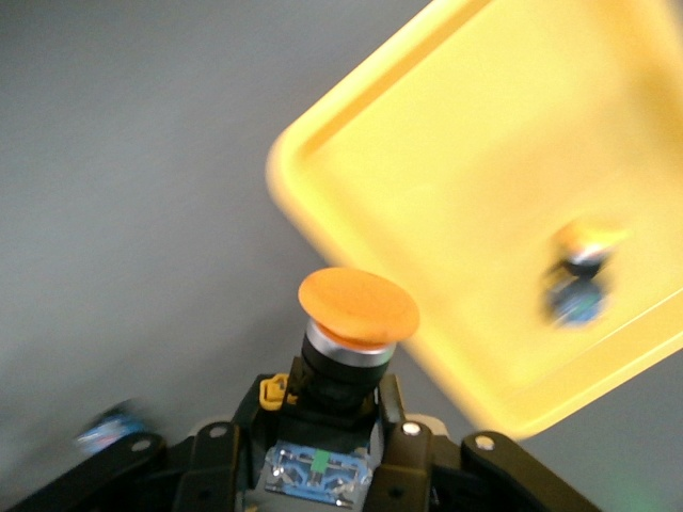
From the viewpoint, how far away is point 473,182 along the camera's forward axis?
31.3cm

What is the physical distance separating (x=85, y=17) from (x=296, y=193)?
0.18 meters

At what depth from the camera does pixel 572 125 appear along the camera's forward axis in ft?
0.99

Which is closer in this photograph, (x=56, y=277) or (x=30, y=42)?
(x=30, y=42)

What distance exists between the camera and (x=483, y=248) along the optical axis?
1.090 ft

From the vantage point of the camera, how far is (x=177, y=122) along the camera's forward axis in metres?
0.30

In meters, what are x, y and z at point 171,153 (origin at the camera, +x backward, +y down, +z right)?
(-0.304, -0.077, -0.128)

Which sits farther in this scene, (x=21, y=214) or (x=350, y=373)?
(x=21, y=214)

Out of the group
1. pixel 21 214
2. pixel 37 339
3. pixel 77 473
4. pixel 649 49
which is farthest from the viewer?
pixel 37 339

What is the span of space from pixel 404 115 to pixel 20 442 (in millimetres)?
462

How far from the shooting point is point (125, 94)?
29.0 centimetres

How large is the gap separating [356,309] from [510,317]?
0.27 meters

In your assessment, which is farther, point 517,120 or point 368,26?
point 517,120

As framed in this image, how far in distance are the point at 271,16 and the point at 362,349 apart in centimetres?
25.0

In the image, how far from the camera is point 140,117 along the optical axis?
0.969 feet

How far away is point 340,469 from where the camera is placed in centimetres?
13.5

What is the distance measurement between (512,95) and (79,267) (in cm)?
36.1

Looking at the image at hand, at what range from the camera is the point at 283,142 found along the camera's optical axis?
276mm

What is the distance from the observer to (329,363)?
12.2cm

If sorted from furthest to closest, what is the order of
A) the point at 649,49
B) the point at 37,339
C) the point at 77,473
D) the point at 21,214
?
the point at 37,339
the point at 21,214
the point at 649,49
the point at 77,473

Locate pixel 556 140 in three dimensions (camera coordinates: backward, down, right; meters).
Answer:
(-0.304, -0.087, 0.157)

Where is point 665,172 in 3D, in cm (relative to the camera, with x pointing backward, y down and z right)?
(-31.5, -6.6, 24.7)

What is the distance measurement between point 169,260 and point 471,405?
0.28m
